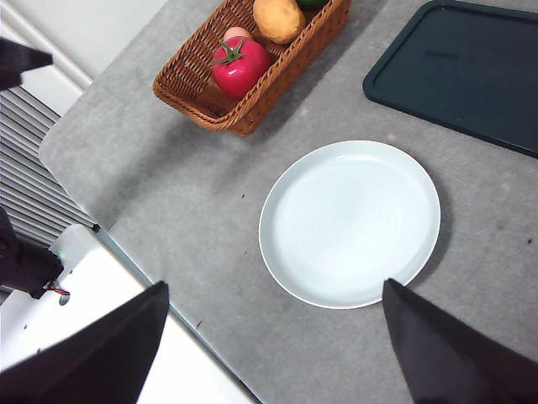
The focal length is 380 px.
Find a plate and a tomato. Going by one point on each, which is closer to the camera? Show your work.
Plate: pixel (350, 219), depth ~ 39.9 cm
Tomato: pixel (239, 59), depth ~ 48.5 cm
Comparison: 39.9 < 48.5
Closer to the camera: plate
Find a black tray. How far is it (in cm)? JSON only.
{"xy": [458, 69], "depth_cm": 42.6}
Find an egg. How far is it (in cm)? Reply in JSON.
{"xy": [236, 31], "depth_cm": 53.8}
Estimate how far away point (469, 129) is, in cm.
38.2
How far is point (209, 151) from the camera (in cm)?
53.9
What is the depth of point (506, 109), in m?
0.380
